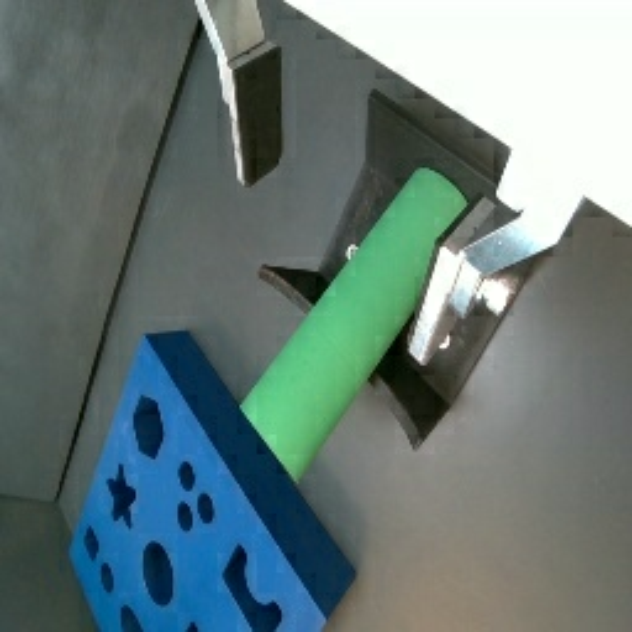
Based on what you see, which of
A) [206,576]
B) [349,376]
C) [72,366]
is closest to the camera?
[349,376]

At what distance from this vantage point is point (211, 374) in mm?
358

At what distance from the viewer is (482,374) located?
24.4 centimetres

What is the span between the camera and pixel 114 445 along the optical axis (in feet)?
1.199

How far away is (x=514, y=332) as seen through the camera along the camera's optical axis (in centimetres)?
23.4

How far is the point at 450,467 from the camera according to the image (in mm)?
255

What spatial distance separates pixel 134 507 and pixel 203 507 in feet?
0.278

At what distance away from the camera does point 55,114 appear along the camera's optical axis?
0.361 m

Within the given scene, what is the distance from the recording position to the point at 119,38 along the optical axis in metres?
0.350

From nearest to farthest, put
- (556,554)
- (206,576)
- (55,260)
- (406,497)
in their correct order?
(556,554)
(406,497)
(206,576)
(55,260)

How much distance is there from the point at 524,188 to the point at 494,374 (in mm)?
168

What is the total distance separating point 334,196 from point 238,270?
10.4 centimetres

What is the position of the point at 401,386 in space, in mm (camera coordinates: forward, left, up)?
(224, -54, -29)

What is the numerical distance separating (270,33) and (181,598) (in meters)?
0.364

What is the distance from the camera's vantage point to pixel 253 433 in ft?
1.100

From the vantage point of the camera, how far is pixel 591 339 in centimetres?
21.4

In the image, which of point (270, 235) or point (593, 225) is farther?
point (270, 235)

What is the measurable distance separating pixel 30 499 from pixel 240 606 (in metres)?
0.387

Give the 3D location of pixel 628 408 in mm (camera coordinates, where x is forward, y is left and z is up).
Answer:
(207, -172, -36)

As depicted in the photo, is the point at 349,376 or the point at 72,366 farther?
the point at 72,366

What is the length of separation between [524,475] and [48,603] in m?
0.521

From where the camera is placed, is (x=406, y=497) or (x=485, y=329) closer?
(x=485, y=329)

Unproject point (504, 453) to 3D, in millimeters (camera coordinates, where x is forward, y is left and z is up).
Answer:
(238, -122, -62)
